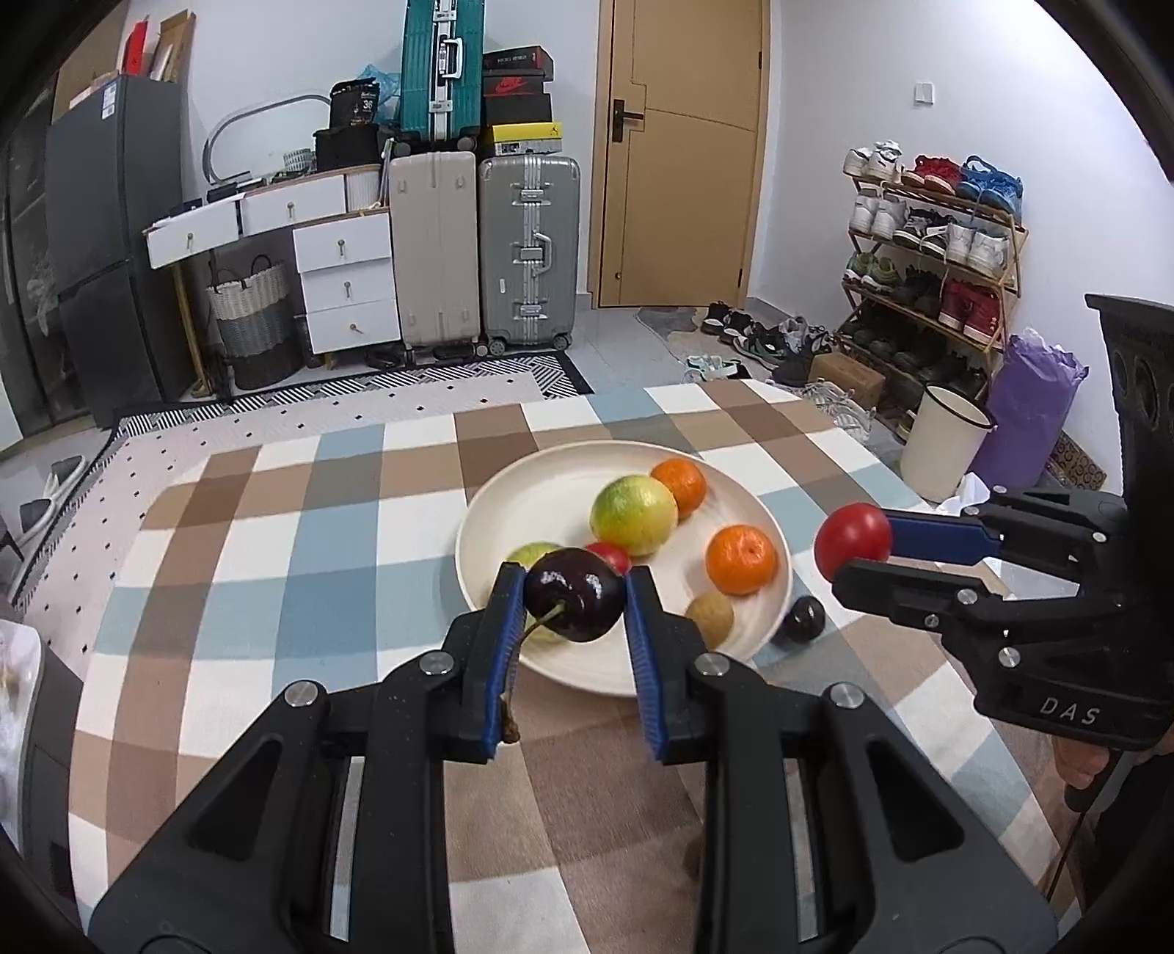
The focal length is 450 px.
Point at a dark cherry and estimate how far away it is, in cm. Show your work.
Location: (577, 595)
Endpoints: (533, 564), (617, 620)
Size in pixels = √((617 - 533)² + (620 - 564)²) = 101 px
True size ≈ 2.7 cm
Depth = focal length · true size / size in pixels = 450 · 2.7 / 101 = 12.0 cm
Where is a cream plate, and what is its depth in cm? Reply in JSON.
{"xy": [514, 507], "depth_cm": 30.0}
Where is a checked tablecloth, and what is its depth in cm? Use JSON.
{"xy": [316, 588], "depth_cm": 24.6}
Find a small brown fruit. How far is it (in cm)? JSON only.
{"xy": [710, 617], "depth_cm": 21.3}
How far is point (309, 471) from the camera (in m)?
0.338
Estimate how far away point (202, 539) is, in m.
0.263
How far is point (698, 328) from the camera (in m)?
2.070
